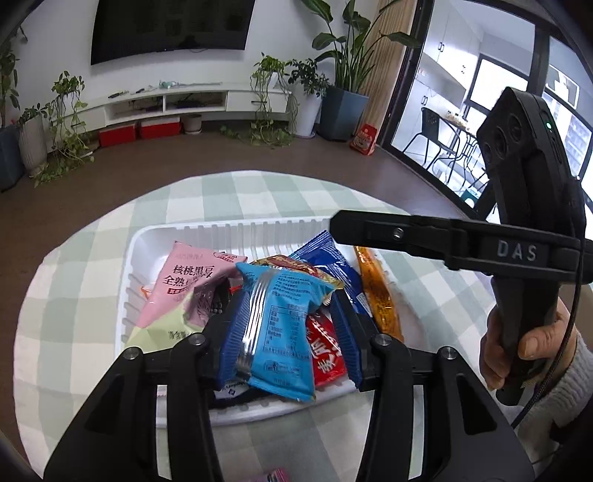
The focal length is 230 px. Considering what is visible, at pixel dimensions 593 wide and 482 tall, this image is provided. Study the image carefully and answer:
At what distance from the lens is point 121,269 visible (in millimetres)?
199

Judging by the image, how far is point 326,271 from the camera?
210 millimetres

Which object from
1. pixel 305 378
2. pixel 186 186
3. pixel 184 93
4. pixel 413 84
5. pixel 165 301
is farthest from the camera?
pixel 413 84

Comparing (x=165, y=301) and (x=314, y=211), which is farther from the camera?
(x=314, y=211)

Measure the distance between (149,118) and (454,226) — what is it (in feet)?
6.643

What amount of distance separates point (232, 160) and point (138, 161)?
677 mm

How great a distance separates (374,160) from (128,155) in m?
2.136

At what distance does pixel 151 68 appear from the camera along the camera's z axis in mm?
1224

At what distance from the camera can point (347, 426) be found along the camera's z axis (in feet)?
0.444

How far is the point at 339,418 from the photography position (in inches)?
5.55

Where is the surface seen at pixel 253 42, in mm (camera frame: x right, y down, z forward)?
(-296, -1699, 1427)

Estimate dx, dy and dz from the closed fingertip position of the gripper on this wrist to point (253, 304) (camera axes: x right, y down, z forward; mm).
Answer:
(-21, 6, 6)

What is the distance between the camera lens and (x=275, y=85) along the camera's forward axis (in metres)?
1.596

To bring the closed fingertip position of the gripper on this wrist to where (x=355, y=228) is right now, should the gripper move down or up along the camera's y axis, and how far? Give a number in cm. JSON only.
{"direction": "up", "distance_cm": 4.0}

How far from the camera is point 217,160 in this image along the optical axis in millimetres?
1405

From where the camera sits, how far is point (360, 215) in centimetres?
11.3

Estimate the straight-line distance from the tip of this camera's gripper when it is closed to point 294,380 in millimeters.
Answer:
50

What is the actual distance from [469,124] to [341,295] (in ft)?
11.635

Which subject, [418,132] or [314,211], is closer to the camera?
[314,211]

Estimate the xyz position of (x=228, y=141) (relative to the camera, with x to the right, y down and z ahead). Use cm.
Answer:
(-46.7, -75.7, 165.1)

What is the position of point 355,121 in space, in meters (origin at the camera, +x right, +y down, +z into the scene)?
(0.664, -1.154, 1.984)

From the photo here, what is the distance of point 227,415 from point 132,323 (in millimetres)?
106

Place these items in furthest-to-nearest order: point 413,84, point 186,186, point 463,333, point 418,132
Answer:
point 418,132
point 413,84
point 186,186
point 463,333

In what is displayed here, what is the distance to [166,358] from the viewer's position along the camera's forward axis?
0.068 meters

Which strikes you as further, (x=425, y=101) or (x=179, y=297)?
(x=425, y=101)

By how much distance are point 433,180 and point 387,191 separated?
86.7cm

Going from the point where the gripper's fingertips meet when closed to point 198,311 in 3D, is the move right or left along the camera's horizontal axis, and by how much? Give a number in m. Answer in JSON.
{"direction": "left", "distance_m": 0.058}
